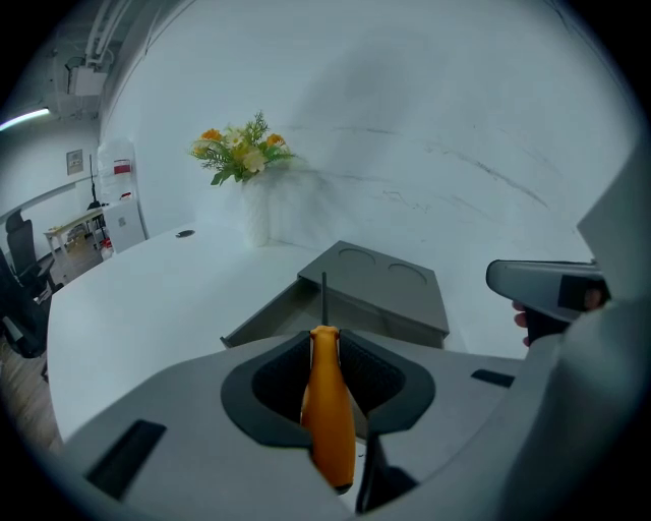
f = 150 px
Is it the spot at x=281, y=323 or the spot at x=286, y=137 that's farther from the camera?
the spot at x=286, y=137

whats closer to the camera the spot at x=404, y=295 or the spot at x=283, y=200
the spot at x=404, y=295

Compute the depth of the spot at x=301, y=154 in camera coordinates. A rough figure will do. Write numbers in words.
three hundred twenty-four millimetres

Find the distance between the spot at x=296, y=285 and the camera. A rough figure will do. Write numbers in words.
two hundred thirty-five millimetres

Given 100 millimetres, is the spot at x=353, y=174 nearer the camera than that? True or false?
false

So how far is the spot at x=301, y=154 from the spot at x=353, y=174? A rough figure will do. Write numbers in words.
one hundred thirty-five millimetres

